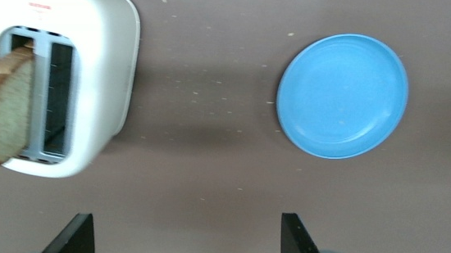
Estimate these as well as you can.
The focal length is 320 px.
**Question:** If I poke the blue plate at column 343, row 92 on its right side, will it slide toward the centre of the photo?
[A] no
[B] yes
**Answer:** B

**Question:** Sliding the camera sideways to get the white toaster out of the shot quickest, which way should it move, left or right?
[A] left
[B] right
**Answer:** B

